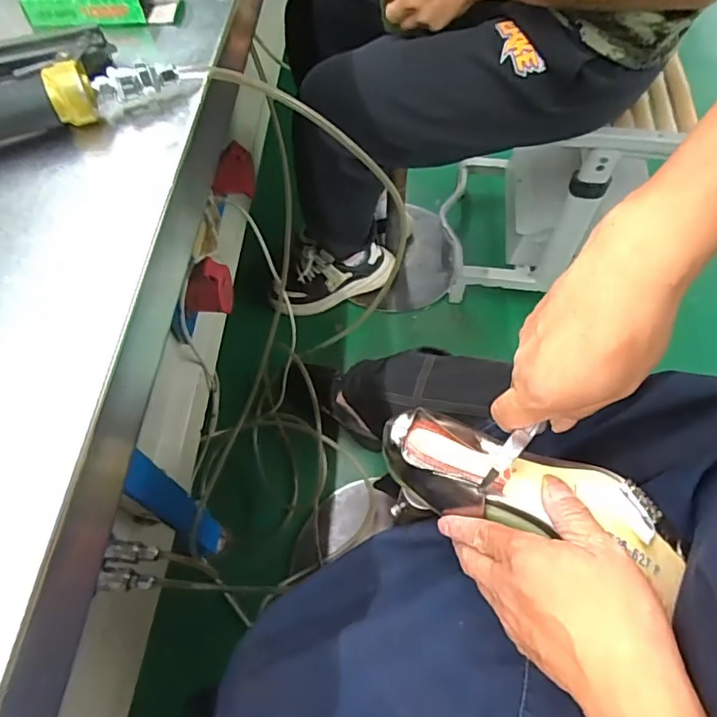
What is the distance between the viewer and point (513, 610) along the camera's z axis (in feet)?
1.022

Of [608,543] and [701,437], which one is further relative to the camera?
[701,437]

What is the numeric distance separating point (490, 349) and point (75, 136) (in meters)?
0.924

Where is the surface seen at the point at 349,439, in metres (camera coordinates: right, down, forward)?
(-0.018, 0.156, 0.997)

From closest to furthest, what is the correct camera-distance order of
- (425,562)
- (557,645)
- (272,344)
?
1. (557,645)
2. (425,562)
3. (272,344)

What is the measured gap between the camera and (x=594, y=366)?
0.950ft

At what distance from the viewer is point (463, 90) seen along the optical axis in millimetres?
706

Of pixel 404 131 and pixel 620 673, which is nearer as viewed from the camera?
pixel 620 673

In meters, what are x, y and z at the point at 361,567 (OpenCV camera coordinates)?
(0.002, 0.186, 0.462)

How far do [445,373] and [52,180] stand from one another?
14.83 inches

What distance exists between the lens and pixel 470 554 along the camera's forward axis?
14.16 inches

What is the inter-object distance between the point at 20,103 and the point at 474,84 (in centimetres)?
54.6

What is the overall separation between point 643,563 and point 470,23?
0.712 m

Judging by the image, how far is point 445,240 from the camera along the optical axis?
4.261 ft

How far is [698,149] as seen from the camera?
278 mm

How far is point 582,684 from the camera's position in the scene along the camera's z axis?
274 mm

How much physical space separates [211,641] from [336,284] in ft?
2.381

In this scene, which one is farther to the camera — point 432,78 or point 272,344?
point 272,344

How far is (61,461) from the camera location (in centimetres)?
30.2

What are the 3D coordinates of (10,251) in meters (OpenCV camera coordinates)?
(-0.225, -0.069, 0.337)

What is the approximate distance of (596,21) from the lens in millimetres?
663

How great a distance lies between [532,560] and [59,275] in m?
0.346

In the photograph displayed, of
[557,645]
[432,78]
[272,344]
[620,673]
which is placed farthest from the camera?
[272,344]
